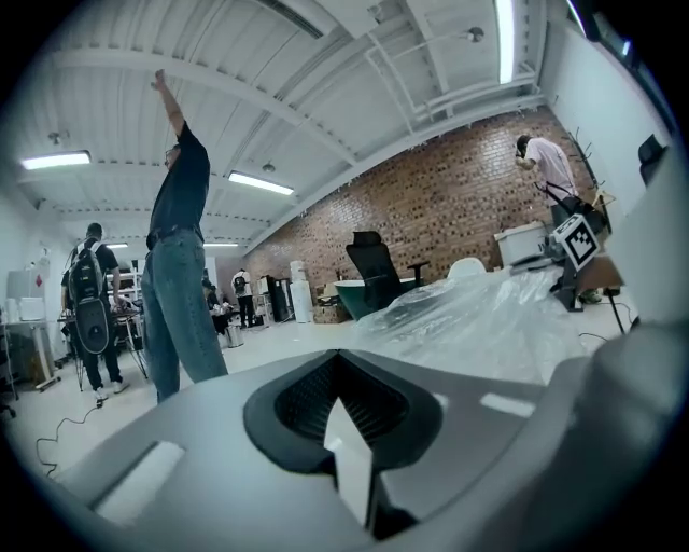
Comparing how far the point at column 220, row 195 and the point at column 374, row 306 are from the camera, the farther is the point at column 220, row 195.
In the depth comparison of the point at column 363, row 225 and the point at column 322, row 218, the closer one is the point at column 363, row 225.
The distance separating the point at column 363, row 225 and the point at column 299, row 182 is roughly 1.7 m.
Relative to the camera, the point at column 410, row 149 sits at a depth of 2.0 m.
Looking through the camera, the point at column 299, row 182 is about 3.1 m away.
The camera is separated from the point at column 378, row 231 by 2.5 m.
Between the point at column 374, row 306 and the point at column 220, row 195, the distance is 3.6 m.
